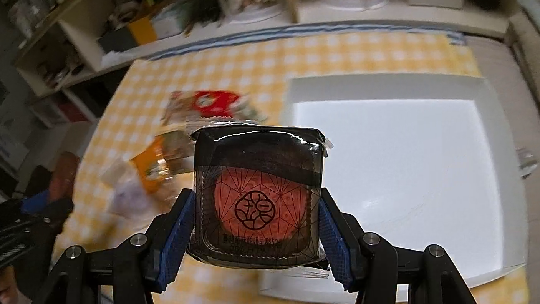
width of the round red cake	1.5 inches
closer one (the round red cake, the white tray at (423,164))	The round red cake
